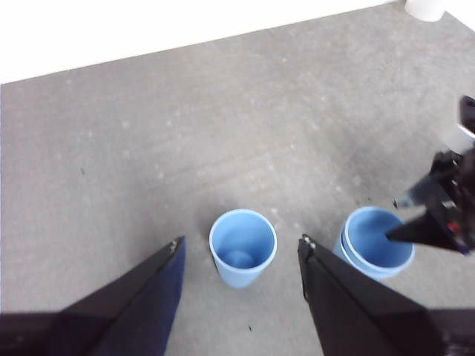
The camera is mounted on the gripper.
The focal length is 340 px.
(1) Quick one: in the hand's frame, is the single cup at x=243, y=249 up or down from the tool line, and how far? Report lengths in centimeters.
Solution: down 20.6 cm
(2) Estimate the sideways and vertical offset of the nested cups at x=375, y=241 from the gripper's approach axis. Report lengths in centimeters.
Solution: right 17.8 cm, then down 16.9 cm
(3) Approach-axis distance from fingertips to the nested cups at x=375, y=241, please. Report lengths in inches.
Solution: 11.6 in
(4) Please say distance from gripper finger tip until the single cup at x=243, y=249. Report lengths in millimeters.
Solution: 389 mm
